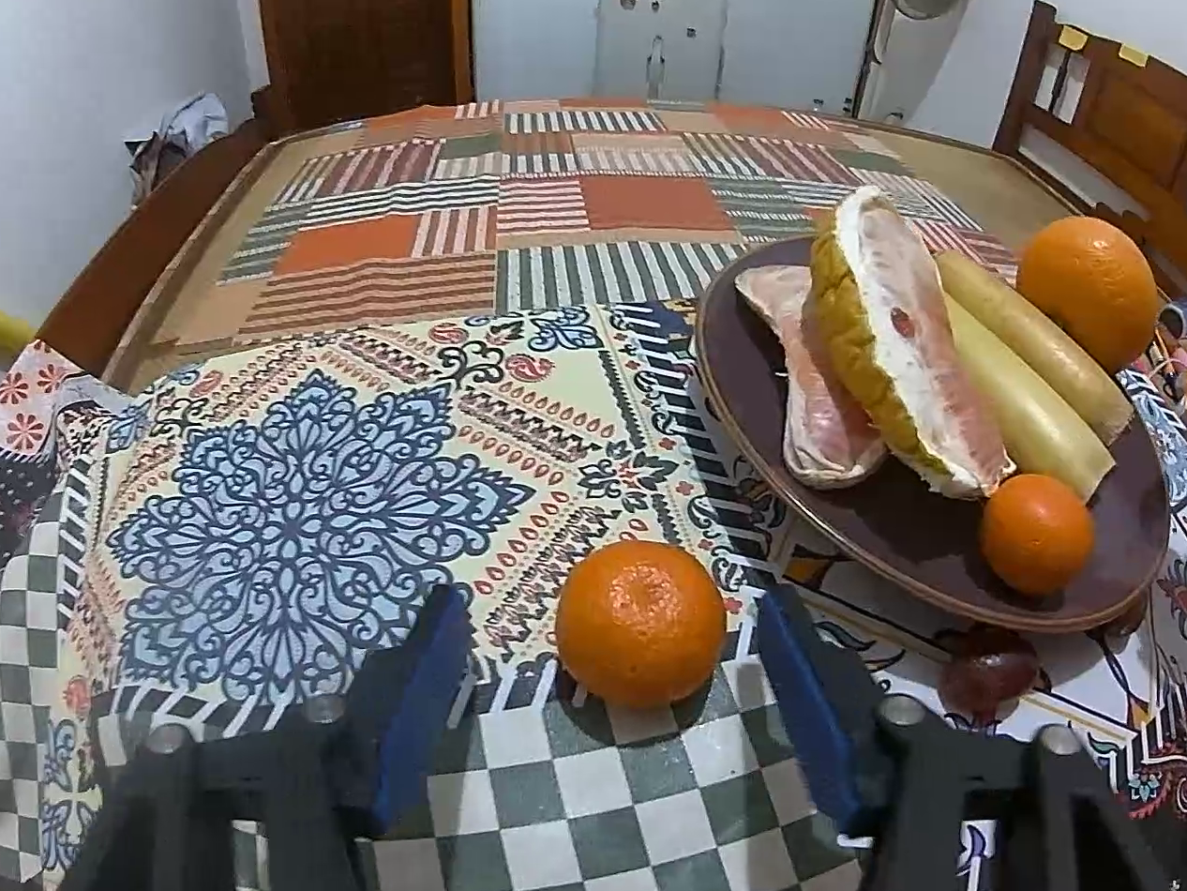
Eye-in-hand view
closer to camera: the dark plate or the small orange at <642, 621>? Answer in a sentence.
The small orange is the nearer one.
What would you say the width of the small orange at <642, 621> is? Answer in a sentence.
I'd estimate 3.4 centimeters.
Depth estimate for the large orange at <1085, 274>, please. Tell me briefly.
About 15.2 centimeters.
